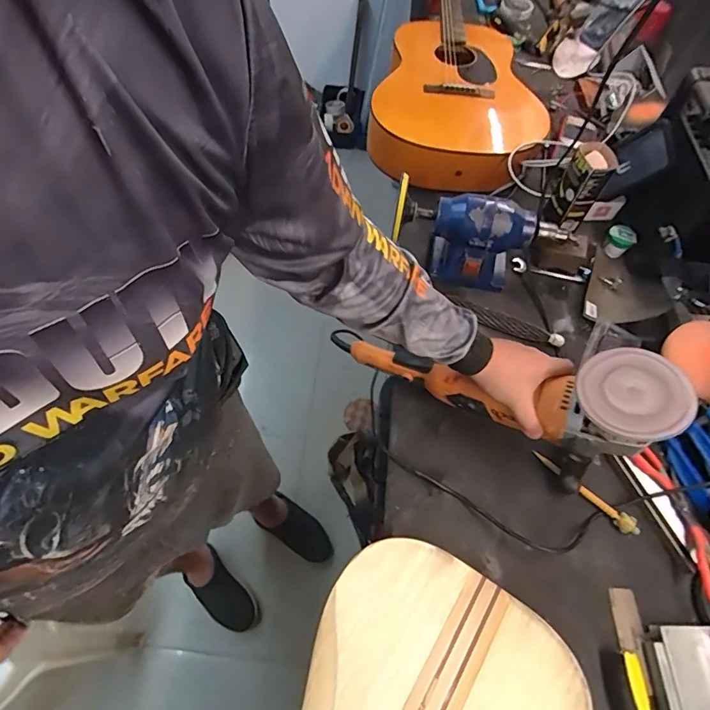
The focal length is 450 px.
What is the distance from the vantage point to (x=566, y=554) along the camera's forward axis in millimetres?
615

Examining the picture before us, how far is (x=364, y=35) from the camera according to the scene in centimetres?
190.8

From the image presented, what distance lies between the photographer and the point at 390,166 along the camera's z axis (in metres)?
0.968

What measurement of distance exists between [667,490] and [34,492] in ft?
2.467

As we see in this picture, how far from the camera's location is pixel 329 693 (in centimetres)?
52.1

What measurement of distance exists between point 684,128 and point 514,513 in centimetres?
71.3

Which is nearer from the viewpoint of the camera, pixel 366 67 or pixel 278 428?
pixel 278 428

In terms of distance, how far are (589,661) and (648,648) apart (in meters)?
0.077

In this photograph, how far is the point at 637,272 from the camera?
0.870m

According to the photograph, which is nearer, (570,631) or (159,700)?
(570,631)

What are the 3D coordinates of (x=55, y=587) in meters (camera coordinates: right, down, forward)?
(-0.231, 0.180, 0.350)

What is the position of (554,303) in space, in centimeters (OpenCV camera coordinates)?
(36.4, -9.4, 82.6)

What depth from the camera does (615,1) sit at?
112.0 cm

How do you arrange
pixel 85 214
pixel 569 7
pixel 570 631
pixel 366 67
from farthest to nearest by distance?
pixel 366 67
pixel 569 7
pixel 570 631
pixel 85 214

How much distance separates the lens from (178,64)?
7.52 inches

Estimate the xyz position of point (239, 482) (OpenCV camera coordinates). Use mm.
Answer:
(-178, 195, 695)

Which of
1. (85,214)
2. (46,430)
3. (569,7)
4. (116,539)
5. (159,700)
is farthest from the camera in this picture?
(569,7)

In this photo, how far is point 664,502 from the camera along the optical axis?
2.132 ft

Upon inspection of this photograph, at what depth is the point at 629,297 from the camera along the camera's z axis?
31.91 inches

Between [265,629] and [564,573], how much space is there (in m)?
0.904

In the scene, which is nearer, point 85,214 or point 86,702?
point 85,214

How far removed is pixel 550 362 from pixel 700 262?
1.401 ft

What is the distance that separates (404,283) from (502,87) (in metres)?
0.821
